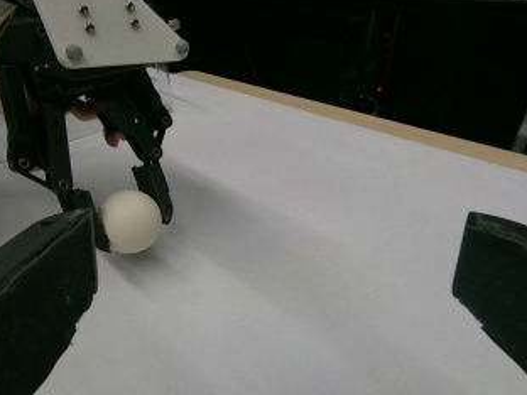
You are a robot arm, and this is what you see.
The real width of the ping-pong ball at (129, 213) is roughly 34 mm.
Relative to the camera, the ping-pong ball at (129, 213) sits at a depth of 216 mm.
